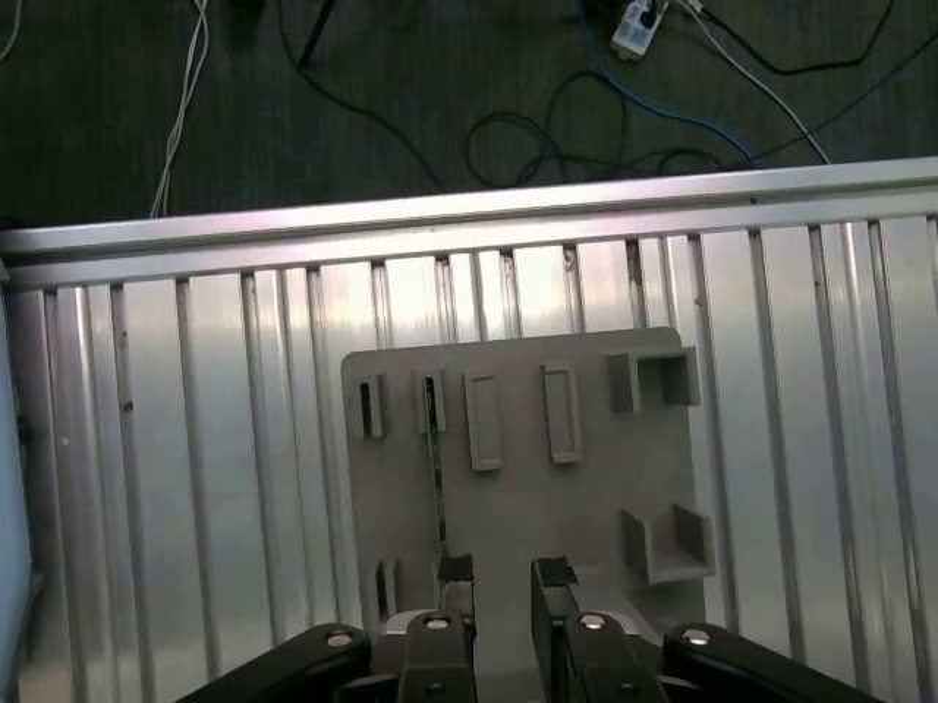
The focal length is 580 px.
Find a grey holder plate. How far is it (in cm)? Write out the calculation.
Position in the image: (564, 435)
Edges: (357, 533), (694, 503)
Span in pixels = √((694 - 357)² + (533 - 503)²) = 338 px
Physical span ≈ 20.4 cm
Depth = focal length · physical span / span in pixels = 580 · 20.4 / 338 = 35.0 cm
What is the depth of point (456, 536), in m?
0.346
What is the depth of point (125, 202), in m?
1.177
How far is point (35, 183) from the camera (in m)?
1.176
